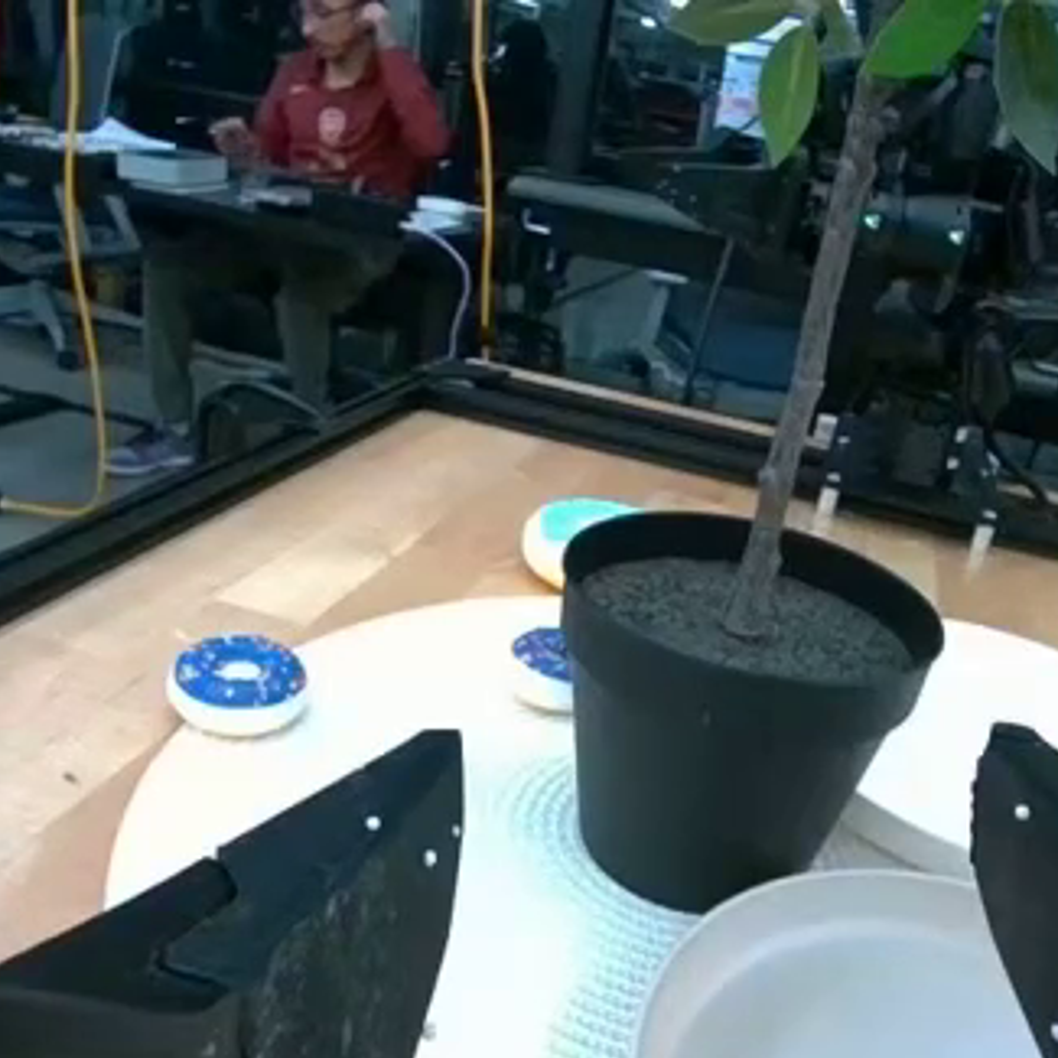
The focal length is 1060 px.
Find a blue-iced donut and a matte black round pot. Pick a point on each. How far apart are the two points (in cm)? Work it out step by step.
Blue-iced donut: pixel (239, 678), depth ≈ 38.8 cm
Matte black round pot: pixel (724, 750), depth ≈ 30.1 cm
Gap across the image ≈ 17.1 cm
Depth gap = 38.8 - 30.1 = 8.7 cm
Straight-line distance = √(gap across the image² + depth gap²) = √(17.1² + 8.7²) = 19.2 cm
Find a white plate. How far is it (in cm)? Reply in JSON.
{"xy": [838, 1053], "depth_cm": 29.4}
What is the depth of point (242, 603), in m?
0.48
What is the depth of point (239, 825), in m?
0.34
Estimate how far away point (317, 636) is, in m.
0.46
